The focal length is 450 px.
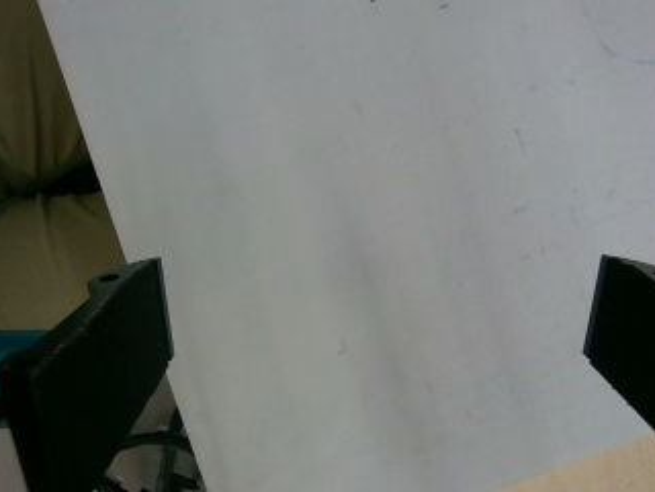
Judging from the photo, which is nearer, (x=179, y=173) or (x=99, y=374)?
(x=99, y=374)

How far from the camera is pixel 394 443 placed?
252 millimetres

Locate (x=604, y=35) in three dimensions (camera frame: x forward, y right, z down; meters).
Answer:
(0.255, 0.161, -0.122)

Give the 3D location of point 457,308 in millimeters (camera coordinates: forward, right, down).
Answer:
(253, 74, 36)

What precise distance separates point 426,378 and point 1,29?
45.6 cm

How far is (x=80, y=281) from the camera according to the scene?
0.388 m

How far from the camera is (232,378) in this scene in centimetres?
25.5

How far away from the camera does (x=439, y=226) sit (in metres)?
0.255

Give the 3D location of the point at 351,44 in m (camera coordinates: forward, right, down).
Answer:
(0.259, 0.014, -0.118)

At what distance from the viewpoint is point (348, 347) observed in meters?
0.254

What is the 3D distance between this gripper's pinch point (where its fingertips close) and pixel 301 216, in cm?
14.8

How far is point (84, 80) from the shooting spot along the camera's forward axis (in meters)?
0.263

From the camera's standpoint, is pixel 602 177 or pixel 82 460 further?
pixel 602 177

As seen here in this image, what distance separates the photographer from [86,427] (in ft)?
0.226

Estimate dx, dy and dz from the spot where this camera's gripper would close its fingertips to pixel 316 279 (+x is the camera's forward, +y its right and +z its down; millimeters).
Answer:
(143, -16, 13)

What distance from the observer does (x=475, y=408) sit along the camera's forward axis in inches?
9.90

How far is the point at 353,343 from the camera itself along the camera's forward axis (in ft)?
0.833

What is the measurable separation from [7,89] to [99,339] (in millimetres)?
431

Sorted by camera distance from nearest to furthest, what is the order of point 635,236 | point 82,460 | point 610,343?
point 82,460
point 610,343
point 635,236

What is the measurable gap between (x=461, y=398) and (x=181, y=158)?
0.696ft

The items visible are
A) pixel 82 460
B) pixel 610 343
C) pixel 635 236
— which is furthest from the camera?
pixel 635 236

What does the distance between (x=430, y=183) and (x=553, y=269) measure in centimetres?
8.5

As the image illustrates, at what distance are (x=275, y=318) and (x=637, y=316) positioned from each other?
0.638ft

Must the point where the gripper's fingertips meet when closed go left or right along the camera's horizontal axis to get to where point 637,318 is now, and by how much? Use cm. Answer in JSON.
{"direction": "right", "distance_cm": 5.1}

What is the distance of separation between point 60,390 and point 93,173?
482 millimetres

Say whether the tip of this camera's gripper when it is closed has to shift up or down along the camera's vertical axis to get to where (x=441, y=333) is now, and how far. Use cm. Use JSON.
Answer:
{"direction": "down", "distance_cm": 4.3}
